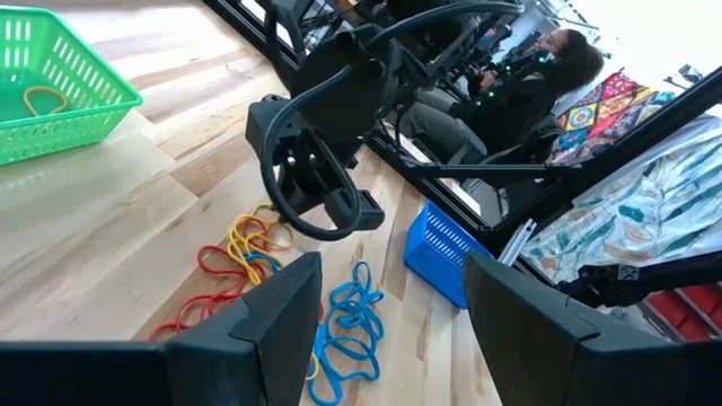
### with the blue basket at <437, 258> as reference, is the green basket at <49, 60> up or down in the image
up

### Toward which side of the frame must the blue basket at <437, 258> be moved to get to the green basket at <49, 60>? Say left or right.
left

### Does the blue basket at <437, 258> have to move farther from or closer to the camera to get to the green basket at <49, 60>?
closer

